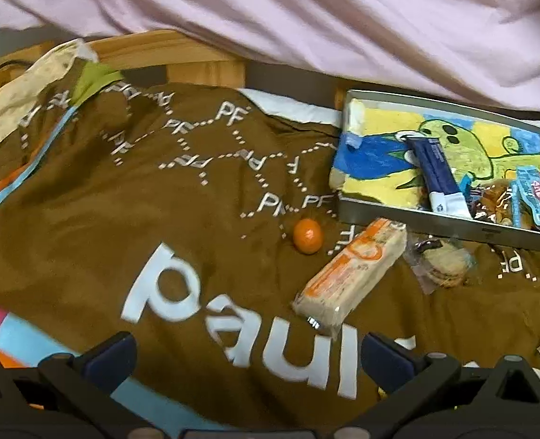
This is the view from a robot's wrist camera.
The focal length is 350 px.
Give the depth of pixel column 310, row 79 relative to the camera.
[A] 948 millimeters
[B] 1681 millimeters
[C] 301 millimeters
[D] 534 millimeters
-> D
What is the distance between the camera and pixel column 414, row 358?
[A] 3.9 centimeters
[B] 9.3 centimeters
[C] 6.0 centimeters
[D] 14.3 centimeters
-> B
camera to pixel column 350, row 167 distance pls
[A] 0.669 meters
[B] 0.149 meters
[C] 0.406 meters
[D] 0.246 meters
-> C
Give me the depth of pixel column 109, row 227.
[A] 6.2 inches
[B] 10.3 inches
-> B
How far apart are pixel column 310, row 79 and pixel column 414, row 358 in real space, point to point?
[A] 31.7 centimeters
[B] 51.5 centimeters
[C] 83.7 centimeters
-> B
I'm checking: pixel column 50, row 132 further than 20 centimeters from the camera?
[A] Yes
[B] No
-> A
